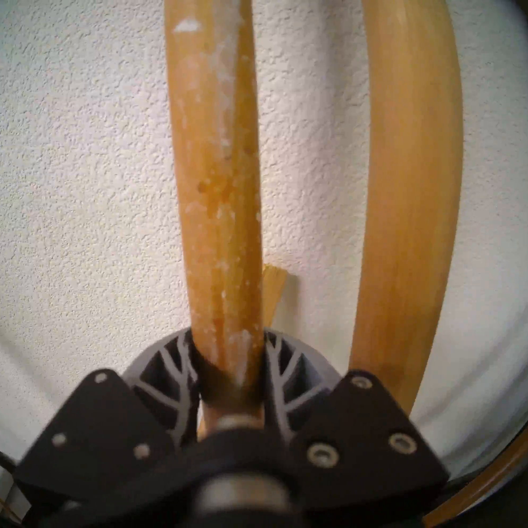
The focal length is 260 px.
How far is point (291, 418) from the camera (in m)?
0.064
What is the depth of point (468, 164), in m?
0.133
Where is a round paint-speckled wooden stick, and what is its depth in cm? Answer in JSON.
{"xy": [208, 35], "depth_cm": 6.0}
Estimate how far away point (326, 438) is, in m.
0.051
